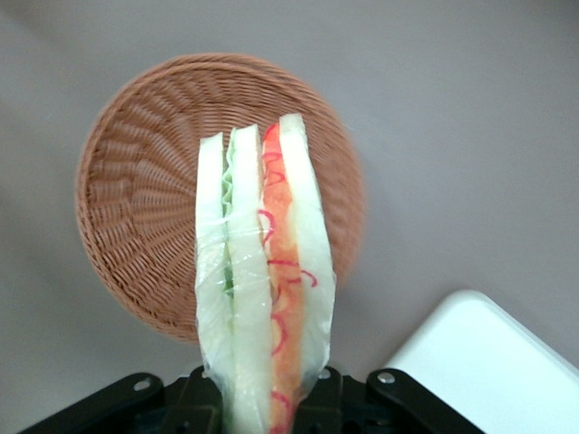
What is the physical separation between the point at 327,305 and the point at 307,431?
0.04m

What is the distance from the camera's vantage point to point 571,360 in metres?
0.41

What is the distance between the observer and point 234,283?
11.8 centimetres

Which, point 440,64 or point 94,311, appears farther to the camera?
point 94,311

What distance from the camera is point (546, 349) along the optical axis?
1.328 ft

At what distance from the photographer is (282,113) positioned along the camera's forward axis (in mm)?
388

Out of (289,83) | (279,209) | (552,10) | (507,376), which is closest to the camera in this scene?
(279,209)

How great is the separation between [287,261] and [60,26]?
0.46m

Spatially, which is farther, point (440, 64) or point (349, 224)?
point (440, 64)

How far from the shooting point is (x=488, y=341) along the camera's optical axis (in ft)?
1.34

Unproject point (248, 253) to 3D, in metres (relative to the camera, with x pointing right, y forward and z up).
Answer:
(-0.014, 0.123, -0.012)

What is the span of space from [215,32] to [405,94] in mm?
216

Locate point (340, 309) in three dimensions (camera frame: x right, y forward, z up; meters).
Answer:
(0.058, 0.423, -0.106)

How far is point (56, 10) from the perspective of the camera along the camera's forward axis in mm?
421

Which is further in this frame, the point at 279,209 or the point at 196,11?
the point at 196,11

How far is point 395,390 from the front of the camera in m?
0.10

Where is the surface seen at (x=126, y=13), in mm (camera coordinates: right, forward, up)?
(-180, 415, 225)

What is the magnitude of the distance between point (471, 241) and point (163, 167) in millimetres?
351

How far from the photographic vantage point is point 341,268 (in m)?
0.36

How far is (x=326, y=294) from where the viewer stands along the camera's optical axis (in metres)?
0.12

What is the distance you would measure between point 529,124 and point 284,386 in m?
0.41

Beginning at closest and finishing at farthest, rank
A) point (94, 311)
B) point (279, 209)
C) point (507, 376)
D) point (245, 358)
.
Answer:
point (245, 358)
point (279, 209)
point (507, 376)
point (94, 311)

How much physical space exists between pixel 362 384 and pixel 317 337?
22 millimetres
